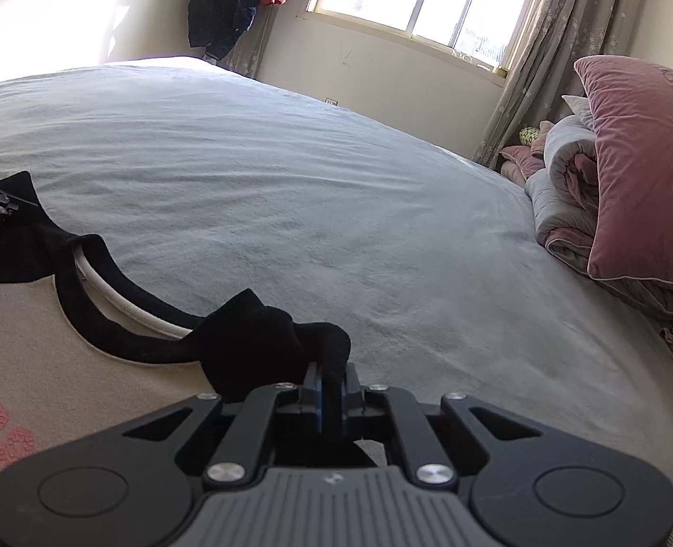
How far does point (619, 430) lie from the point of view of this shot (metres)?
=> 0.245
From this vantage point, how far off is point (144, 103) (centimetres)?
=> 62.3
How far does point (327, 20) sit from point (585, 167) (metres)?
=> 2.080
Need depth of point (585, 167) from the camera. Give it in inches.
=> 22.3
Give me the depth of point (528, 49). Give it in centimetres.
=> 153.1
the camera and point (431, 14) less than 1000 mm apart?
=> no
